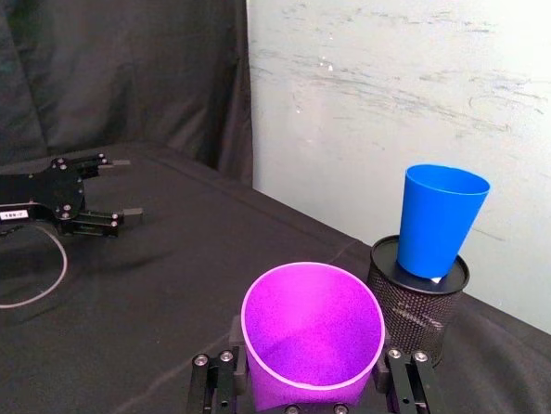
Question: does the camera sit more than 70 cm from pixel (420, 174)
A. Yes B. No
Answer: B. No

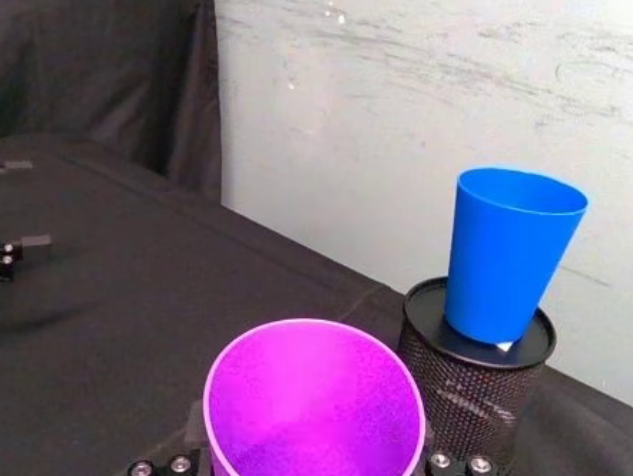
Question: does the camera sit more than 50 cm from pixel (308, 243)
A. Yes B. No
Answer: A. Yes

